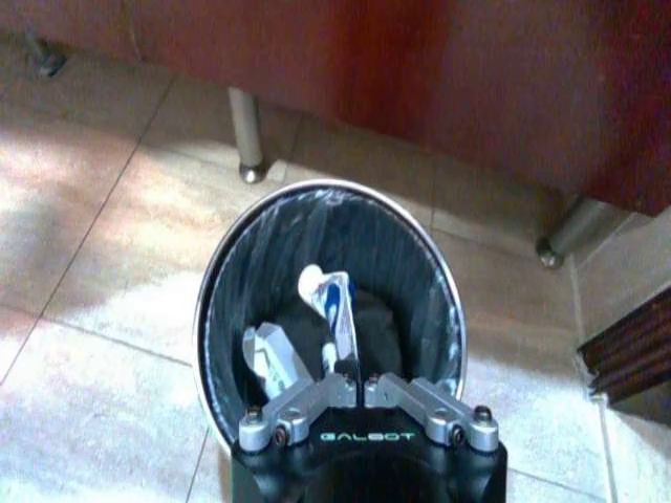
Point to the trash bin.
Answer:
[224,275]

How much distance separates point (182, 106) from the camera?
0.74 metres

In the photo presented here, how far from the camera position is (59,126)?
68.5 cm

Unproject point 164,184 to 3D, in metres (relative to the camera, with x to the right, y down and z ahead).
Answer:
(-0.343, -0.110, 0.668)

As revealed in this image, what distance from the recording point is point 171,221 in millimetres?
644

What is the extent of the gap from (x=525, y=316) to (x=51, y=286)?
33.69 inches

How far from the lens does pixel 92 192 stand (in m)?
0.64

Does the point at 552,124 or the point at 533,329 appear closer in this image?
the point at 552,124

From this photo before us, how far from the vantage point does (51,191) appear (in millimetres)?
635

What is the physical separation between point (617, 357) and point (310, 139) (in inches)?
25.33

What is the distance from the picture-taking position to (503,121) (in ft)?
1.47

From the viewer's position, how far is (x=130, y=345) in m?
0.56

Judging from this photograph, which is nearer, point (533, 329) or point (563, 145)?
point (563, 145)

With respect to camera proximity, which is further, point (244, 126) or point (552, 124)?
point (244, 126)

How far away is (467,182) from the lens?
2.469 feet

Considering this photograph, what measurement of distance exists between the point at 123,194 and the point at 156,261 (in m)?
0.13

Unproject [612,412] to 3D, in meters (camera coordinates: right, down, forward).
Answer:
(0.491, 0.205, 0.601)

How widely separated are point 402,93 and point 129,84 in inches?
24.89
